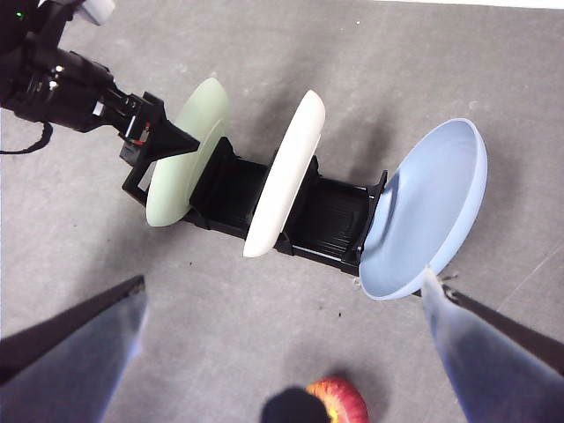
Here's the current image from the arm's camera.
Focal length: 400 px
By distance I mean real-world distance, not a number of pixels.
The vector from point (195,188) to point (27,256) has a length of 315 mm.
Taking depth into account, point (504,346) and point (46,352) are 98 mm apart.
The distance between the camera and point (195,188) comes out to 520 mm.
